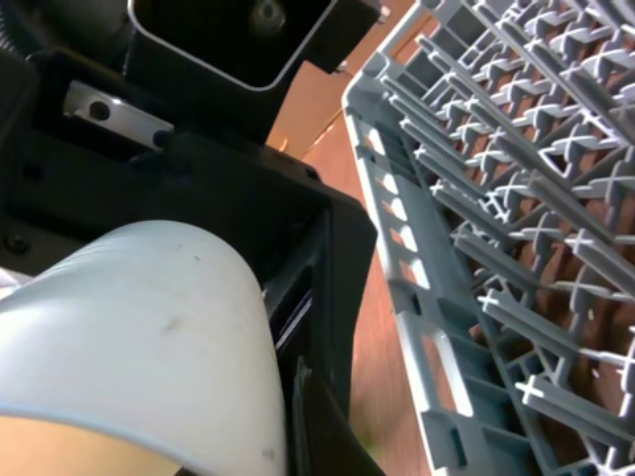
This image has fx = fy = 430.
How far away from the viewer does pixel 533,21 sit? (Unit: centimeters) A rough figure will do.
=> 42 cm or so.
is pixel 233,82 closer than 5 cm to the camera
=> No.
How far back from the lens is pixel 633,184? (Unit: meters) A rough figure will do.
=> Close to 0.28 m.
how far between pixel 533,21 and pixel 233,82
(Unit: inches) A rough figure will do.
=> Around 16 in.
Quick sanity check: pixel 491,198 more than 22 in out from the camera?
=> No.
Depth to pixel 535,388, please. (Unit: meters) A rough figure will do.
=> About 0.20 m.
